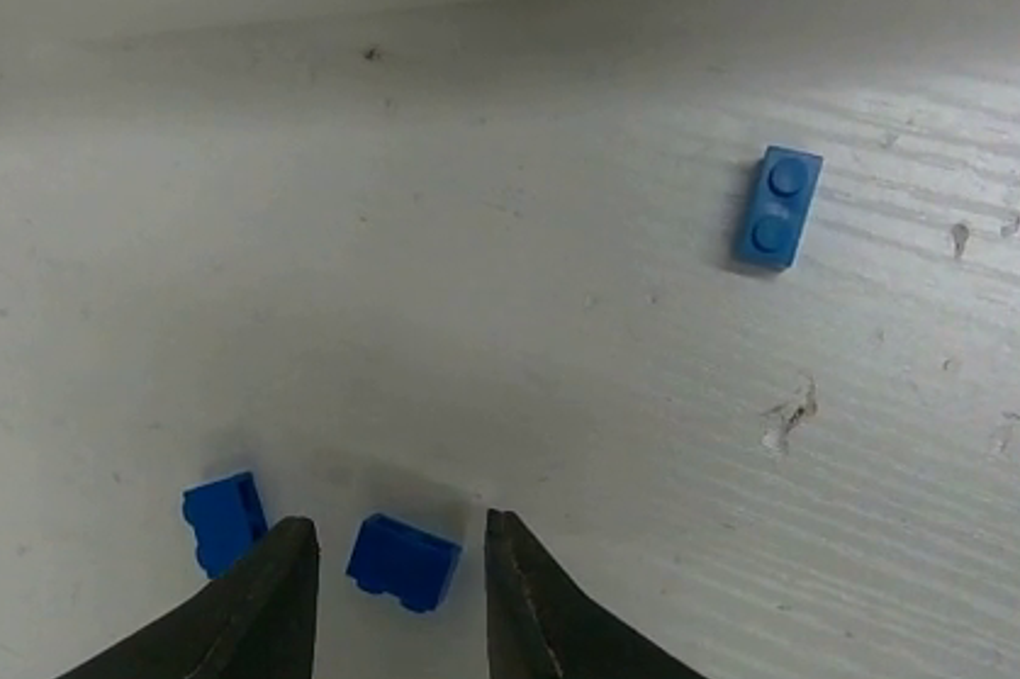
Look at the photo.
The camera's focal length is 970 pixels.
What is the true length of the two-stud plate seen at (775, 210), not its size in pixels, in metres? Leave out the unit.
0.017
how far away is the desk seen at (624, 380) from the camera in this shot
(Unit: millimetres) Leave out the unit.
150
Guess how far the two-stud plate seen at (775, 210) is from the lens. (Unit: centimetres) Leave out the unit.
13.5
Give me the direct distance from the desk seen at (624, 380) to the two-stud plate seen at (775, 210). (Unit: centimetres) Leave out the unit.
3.3
